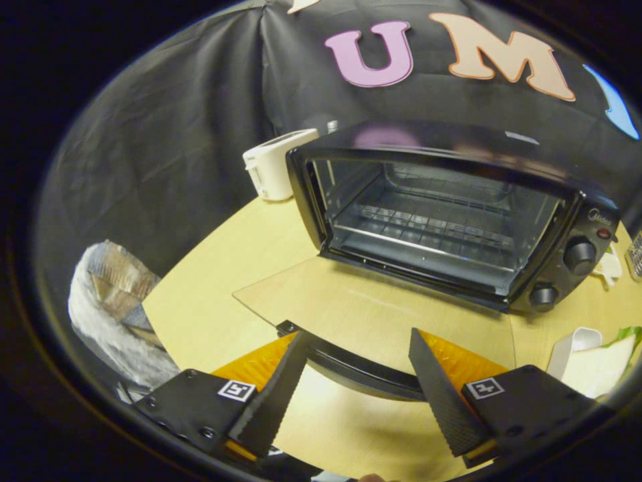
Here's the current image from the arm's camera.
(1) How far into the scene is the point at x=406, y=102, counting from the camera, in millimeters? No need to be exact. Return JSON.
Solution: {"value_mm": 484}
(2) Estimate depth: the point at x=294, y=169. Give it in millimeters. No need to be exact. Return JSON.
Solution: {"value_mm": 229}
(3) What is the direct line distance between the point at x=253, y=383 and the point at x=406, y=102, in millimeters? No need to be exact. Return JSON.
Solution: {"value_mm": 728}
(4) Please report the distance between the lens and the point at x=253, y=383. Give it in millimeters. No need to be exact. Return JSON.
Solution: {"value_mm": 78}
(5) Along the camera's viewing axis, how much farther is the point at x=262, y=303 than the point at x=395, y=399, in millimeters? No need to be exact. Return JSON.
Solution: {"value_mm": 156}
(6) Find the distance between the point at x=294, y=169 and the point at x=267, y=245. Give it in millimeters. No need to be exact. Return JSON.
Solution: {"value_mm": 222}
